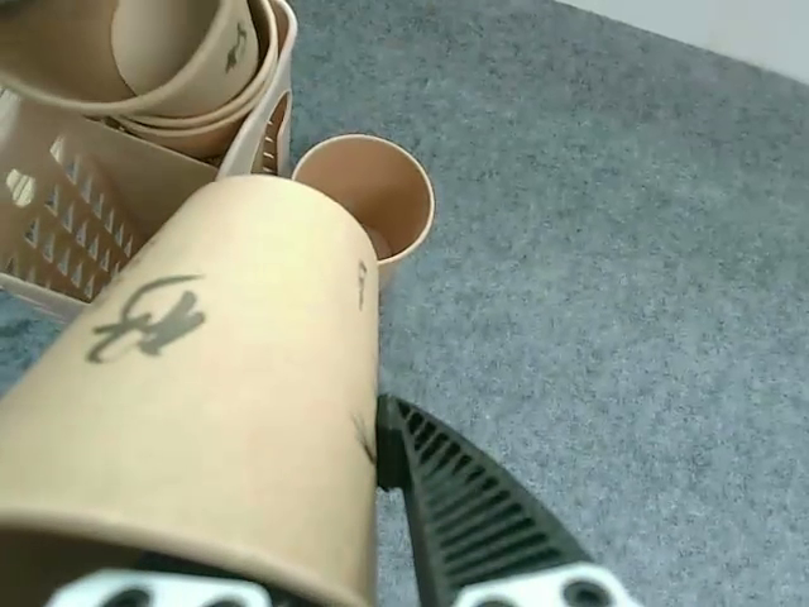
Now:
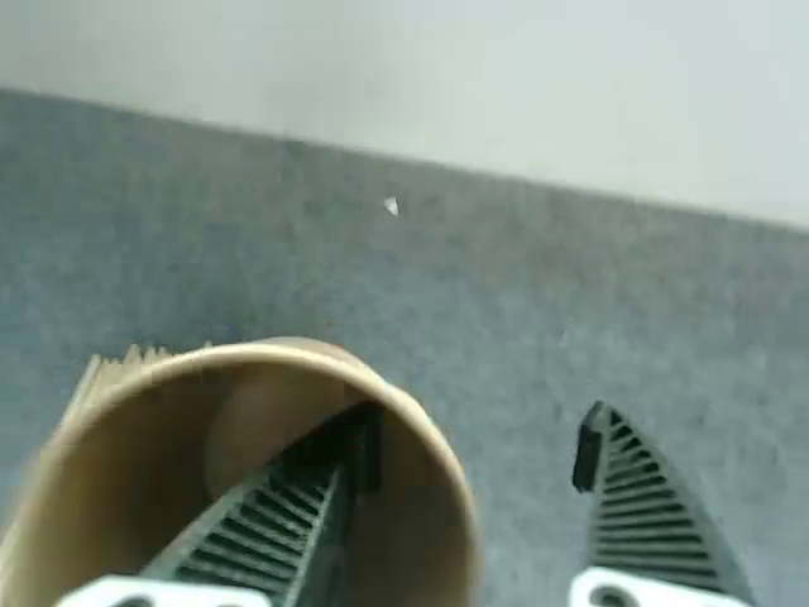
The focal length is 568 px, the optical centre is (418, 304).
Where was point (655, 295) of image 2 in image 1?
[510, 60]
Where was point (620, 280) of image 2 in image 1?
[482, 45]
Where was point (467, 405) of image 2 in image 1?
[338, 131]
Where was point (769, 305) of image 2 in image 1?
[601, 79]
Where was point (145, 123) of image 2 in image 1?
out of view
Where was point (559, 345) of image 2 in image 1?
[424, 92]
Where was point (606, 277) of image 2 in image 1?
[470, 41]
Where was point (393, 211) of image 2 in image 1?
out of view
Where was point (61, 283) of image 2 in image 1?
out of view
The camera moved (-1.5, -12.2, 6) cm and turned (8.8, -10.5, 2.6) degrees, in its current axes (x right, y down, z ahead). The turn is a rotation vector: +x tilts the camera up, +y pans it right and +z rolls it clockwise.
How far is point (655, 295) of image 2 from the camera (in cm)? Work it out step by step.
In image 1: (510, 60)
Lens distortion: small
With the camera's turn undone = (510, 60) rotated by (-8.8, 10.5, -2.6) degrees = (604, 143)
Parallax in y = 143 - 295 = -152 px
Pixels from centre = 143 - 304 = -161 px
Depth = (focal length · move down - pixels from centre · move ahead) / parallax = (568 · (-12.2) - (-161) · 6) / (-152) = (-6929.6 - (-966)) / (-152) = -5963.6 / (-152) = 39.2 cm
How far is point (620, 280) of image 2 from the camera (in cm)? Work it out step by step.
In image 1: (482, 45)
Lens distortion: small
With the camera's turn undone = (482, 45) rotated by (-8.8, 10.5, -2.6) degrees = (574, 132)
Parallax in y = 132 - 280 = -148 px
Pixels from centre = 132 - 304 = -172 px
Depth = (focal length · move down - pixels from centre · move ahead) / parallax = (568 · (-12.2) - (-172) · 6) / (-148) = (-6929.6 - (-1032)) / (-148) = -5897.6 / (-148) = 39.8 cm
